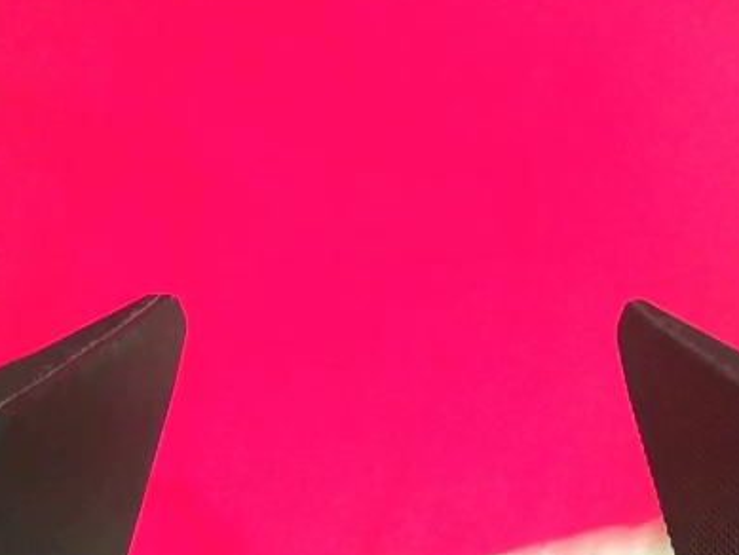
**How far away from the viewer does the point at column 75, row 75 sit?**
0.226 m

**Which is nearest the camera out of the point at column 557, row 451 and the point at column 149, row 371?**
the point at column 149, row 371

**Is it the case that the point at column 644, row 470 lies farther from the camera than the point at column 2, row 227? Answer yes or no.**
yes

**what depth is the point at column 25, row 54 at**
0.217 m

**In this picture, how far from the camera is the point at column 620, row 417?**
0.412 m

